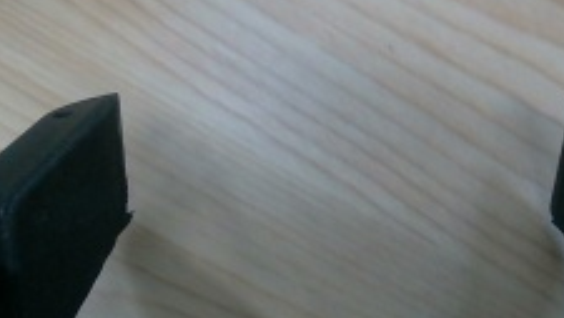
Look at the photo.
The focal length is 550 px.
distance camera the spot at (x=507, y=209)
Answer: 10.7 cm
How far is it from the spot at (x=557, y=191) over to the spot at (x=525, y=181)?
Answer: 1.0 cm
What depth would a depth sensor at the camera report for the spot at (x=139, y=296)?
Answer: 10.3 cm
